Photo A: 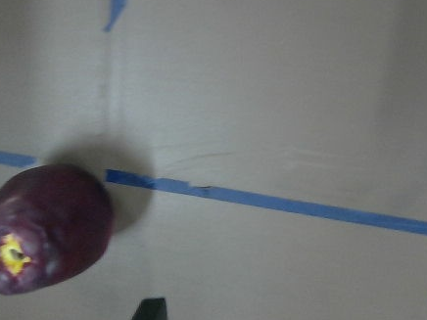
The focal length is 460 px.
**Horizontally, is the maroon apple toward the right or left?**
Left.

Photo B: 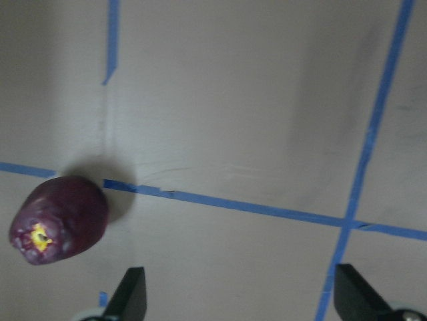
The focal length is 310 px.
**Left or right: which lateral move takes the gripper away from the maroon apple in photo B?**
Right.

